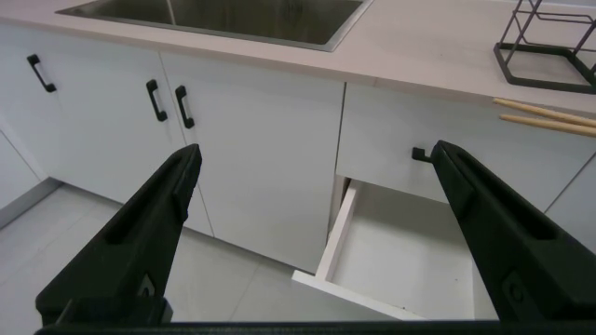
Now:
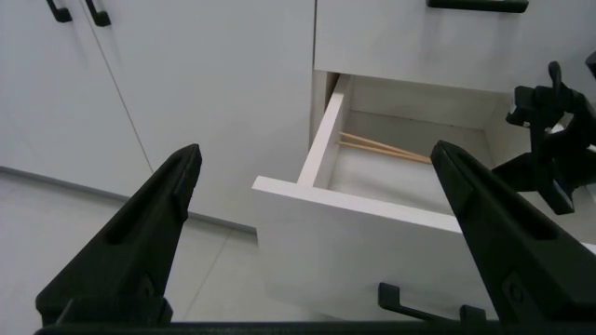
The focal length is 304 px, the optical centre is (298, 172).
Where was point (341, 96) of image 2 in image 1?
[354, 191]
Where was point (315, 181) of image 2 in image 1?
[331, 266]
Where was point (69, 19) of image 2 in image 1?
[165, 118]
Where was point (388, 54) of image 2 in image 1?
[388, 174]
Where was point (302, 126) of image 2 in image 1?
[325, 204]
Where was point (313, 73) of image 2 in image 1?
[335, 174]
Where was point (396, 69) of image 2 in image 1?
[393, 182]
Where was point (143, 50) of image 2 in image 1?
[215, 144]
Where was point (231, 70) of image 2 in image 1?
[277, 165]
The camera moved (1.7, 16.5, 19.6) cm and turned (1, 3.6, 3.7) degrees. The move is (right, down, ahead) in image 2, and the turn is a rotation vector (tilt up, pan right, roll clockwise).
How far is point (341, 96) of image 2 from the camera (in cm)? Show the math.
Match in image 1: (354, 191)
Lens distortion: small
Without the rotation = (354, 191) rotated by (-1, -3.6, -3.7) degrees = (336, 193)
Parallax in y = 193 - 96 = 97 px
Pixels from centre = 193 - 172 = 21 px
Depth = (focal length * move down - pixels from centre * move ahead) / parallax = (304 * 16.5 - 21 * 19.6) / 97 = (5016 - 411.6) / 97 = 4604.4 / 97 = 47.5 cm
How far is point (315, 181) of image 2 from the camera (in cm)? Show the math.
Match in image 1: (331, 266)
Lens distortion: small
Without the rotation = (331, 266) rotated by (-1, -3.6, -3.7) degrees = (318, 270)
Parallax in y = 270 - 181 = 89 px
Pixels from centre = 270 - 172 = 98 px
Depth = (focal length * move down - pixels from centre * move ahead) / parallax = (304 * 16.5 - 98 * 19.6) / 89 = (5016 - 1920.8) / 89 = 3095.2 / 89 = 34.8 cm
